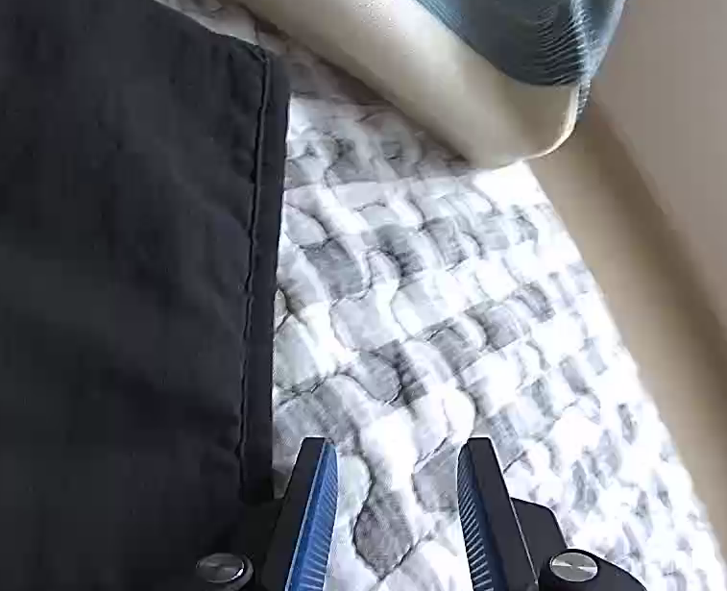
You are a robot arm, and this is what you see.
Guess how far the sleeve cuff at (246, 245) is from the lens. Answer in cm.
I'd estimate 14.3 centimetres.

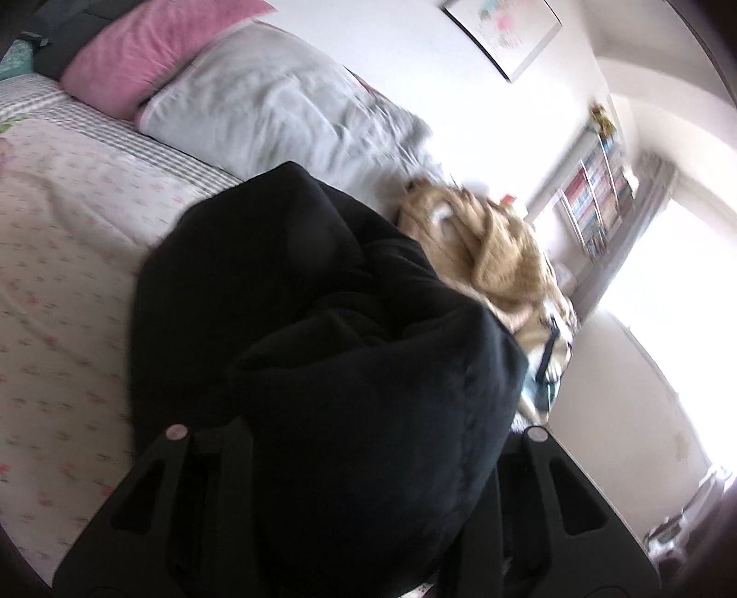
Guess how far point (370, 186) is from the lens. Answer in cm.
I'd estimate 75.6 centimetres.

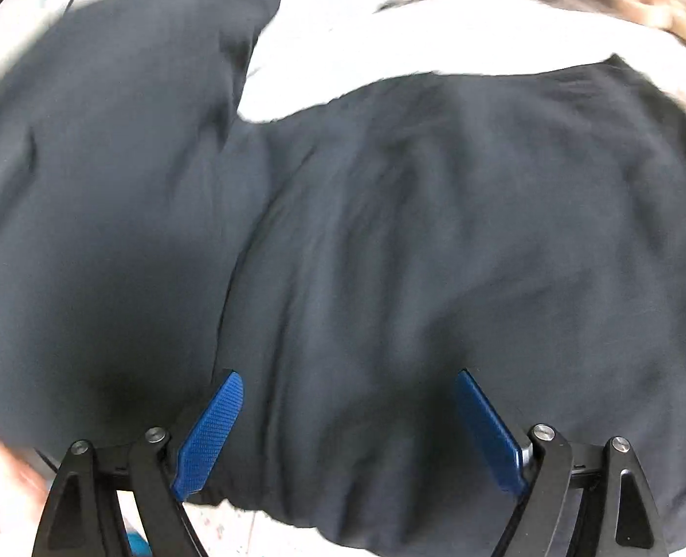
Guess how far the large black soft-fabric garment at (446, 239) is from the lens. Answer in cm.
I'd estimate 13.5 centimetres.

